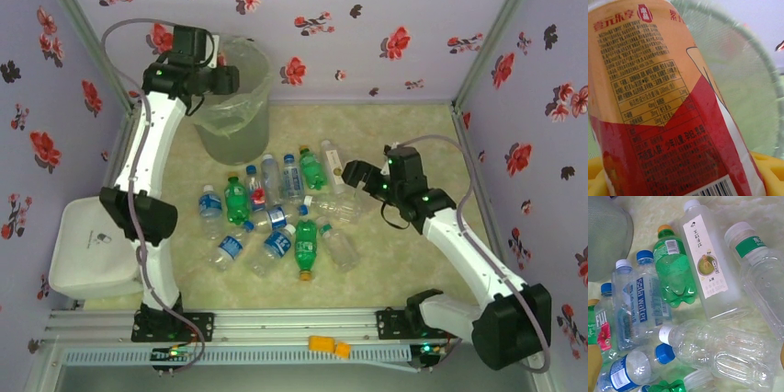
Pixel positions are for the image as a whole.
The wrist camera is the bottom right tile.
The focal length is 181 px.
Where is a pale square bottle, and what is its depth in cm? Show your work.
Location: (706, 267)
Endpoints: (690, 268), (729, 253)
Apparent size = sqrt((729 - 690)**2 + (268 - 253)**2) = 42 px
Real size ~ 5.7 cm
Distance from the camera = focal length * real size / apparent size = 181 * 5.7 / 42 = 24.6 cm
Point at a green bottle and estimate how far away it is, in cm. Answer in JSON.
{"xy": [672, 271], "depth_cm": 27.1}
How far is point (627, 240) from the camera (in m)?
0.426
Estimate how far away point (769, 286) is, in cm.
19.2
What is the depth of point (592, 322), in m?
0.376
